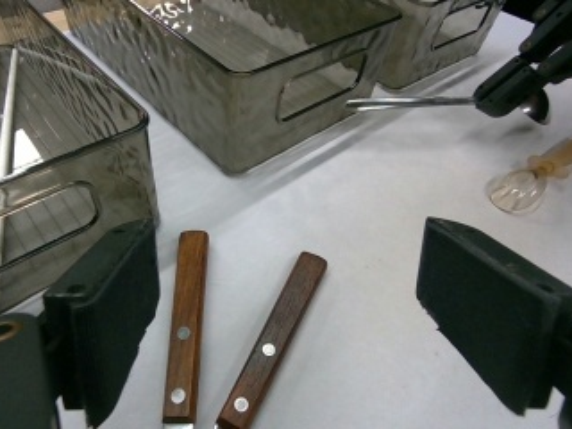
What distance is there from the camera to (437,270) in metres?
0.094

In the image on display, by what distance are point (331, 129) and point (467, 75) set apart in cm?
17.7

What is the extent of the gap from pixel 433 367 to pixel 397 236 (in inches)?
3.14

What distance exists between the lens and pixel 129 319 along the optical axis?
77 mm

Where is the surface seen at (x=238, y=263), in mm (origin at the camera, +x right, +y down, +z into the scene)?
(-27, 27, 216)

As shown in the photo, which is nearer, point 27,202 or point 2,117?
point 27,202

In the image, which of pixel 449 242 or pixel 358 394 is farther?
pixel 358 394

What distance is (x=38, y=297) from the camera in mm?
185

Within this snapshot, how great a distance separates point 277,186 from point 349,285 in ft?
0.269

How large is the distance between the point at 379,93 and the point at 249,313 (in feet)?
0.789

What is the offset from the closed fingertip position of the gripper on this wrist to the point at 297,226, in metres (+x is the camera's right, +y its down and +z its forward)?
(0.005, -0.001, 0.126)

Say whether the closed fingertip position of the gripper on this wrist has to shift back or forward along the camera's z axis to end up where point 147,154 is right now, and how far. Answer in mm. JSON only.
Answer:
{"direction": "forward", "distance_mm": 65}

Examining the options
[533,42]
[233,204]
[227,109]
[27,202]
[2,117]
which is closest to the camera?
[27,202]

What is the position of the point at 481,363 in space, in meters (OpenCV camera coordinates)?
(0.040, 0.031, 0.082)

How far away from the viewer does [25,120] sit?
265 millimetres

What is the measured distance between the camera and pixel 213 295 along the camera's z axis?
201mm

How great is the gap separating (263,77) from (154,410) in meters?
0.172

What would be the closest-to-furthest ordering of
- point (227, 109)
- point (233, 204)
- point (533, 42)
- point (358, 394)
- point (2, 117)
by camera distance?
point (358, 394) → point (227, 109) → point (233, 204) → point (2, 117) → point (533, 42)

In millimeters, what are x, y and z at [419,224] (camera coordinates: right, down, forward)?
(84, 6, 254)

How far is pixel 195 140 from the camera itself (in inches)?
10.51

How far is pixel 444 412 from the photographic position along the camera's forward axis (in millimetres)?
180

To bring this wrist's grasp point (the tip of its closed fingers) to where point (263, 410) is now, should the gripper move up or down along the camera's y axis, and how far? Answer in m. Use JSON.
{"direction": "down", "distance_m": 0.078}

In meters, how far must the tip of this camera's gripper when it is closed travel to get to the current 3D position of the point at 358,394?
0.104

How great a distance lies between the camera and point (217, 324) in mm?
191

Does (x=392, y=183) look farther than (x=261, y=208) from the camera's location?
Yes

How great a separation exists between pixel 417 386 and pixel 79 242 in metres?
0.176

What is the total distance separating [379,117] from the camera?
32.6 cm
